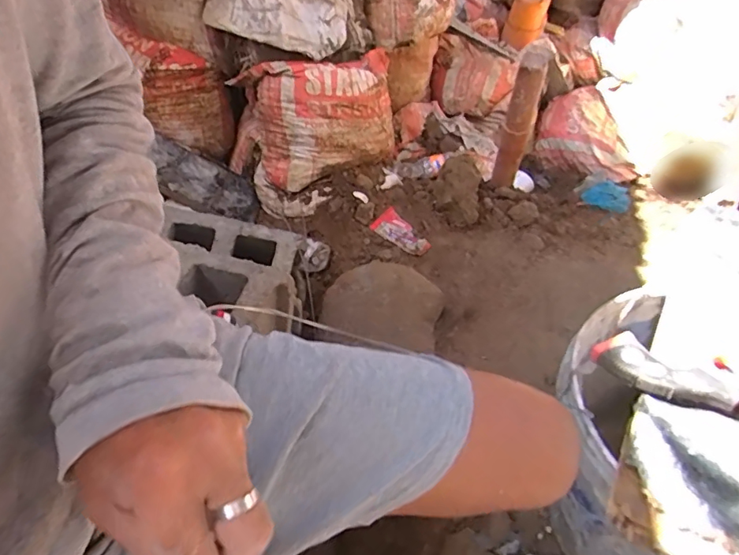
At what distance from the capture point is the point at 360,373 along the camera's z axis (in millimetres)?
420

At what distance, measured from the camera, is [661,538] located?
1.420 feet

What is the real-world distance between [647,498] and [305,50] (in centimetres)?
102.7

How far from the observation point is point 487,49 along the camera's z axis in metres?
1.643

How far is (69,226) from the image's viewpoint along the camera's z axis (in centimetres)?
29.6

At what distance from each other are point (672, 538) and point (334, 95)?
38.19 inches

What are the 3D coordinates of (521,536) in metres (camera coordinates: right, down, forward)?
(0.223, 0.379, 0.776)

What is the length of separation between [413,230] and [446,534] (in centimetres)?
61.8

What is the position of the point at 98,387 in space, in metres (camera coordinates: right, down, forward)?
(-0.133, 0.053, 0.249)

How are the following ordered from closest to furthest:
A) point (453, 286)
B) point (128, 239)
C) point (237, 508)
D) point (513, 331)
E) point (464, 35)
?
1. point (237, 508)
2. point (128, 239)
3. point (513, 331)
4. point (453, 286)
5. point (464, 35)

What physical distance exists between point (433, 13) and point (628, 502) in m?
1.266

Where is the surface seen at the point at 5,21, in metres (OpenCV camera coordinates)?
(-0.161, -0.113, 0.218)

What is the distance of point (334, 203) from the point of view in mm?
1161

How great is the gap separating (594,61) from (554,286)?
4.077 ft

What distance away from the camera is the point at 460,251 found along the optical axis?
114.9cm

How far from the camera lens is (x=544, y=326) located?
993 mm

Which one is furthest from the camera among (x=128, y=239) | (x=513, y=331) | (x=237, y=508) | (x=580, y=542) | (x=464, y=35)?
(x=464, y=35)

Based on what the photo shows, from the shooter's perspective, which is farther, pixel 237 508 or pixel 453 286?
pixel 453 286

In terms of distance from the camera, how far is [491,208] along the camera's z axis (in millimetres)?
1220

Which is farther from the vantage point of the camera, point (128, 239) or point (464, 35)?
point (464, 35)

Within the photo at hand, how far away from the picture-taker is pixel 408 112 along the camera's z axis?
4.671 feet

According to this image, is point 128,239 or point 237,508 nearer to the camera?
point 237,508

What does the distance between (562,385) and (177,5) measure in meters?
1.118
